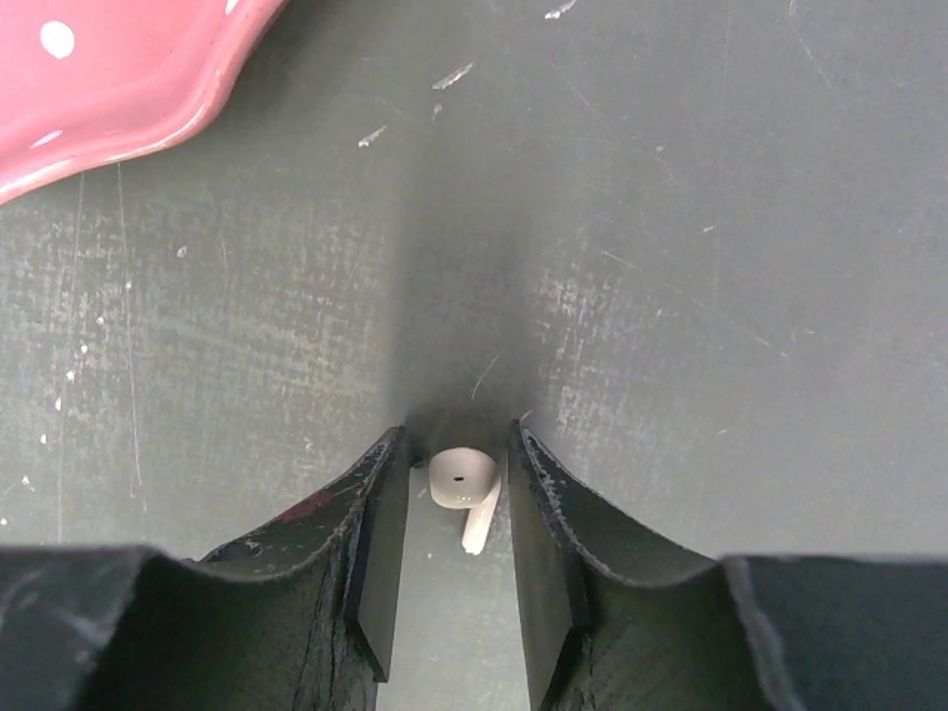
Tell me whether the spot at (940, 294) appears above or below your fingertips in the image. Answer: above
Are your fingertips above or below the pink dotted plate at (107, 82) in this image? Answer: below
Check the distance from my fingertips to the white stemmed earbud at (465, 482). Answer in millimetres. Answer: 11 mm
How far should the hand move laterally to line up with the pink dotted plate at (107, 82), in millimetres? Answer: left 72 mm
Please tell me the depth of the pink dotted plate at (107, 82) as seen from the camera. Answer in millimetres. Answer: 118 mm
